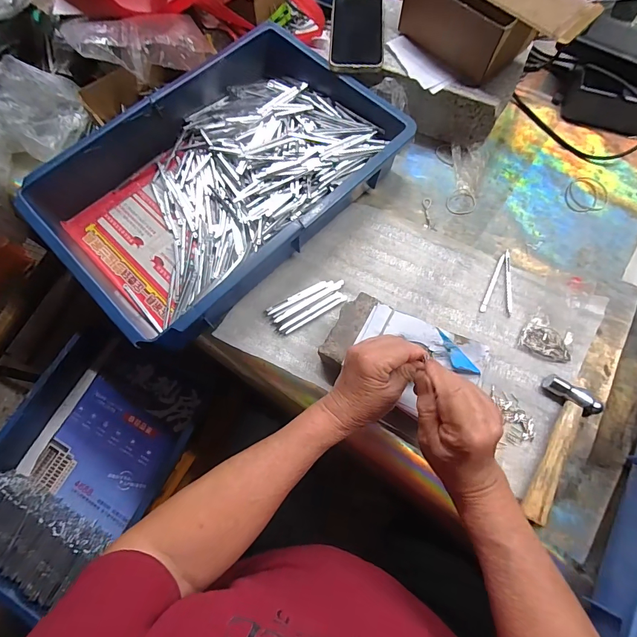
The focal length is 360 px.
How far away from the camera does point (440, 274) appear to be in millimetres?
463

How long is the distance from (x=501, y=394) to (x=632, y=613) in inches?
7.90

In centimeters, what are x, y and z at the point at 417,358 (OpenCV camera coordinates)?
(9.2, 3.7, 33.1)

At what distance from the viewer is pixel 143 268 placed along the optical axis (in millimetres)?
463

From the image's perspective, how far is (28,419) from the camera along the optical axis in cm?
61.0

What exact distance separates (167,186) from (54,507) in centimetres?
55.2

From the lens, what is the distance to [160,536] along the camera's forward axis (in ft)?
0.88

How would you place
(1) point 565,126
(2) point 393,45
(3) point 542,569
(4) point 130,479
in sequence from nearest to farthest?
1. (3) point 542,569
2. (2) point 393,45
3. (1) point 565,126
4. (4) point 130,479

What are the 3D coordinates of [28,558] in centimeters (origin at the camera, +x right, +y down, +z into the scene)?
(-43.8, 36.2, 53.0)

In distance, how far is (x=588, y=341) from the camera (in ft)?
1.41

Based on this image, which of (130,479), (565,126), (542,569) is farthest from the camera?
(130,479)

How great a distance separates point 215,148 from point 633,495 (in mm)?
641

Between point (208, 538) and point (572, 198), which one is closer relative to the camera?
point (208, 538)

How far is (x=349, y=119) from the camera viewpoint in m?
0.50

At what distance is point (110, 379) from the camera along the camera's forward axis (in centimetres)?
68.7

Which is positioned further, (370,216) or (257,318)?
(370,216)

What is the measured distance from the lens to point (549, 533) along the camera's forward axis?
1.210 feet

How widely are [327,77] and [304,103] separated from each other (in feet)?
0.15

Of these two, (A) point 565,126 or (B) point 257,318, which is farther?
(A) point 565,126

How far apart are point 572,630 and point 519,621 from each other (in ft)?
0.10

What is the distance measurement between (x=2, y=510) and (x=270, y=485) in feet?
1.79

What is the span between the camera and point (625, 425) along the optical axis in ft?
1.31

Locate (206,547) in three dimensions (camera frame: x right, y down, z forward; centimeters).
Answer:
(-8.8, 18.0, 27.7)
